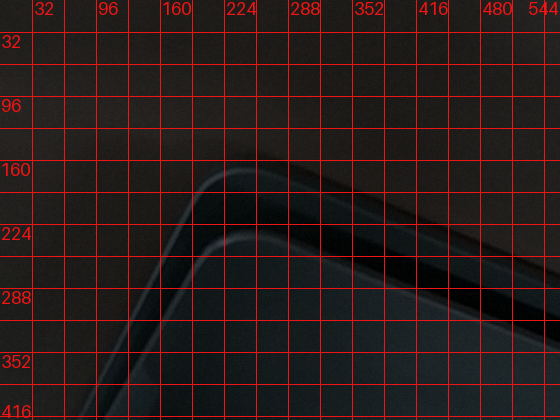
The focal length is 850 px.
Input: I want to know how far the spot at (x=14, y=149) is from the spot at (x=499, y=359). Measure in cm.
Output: 10.1 cm
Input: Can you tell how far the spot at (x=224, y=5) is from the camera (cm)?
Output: 13.6 cm
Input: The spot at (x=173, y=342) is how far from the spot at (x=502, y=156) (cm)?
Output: 7.0 cm
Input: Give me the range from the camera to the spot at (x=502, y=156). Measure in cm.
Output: 15.6 cm
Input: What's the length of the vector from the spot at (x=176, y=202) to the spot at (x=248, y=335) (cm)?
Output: 3.0 cm
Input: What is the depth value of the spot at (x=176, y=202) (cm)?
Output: 15.4 cm
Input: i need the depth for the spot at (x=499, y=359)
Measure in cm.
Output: 17.0 cm
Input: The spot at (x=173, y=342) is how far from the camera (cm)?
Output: 16.3 cm
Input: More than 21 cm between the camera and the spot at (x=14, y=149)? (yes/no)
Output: no
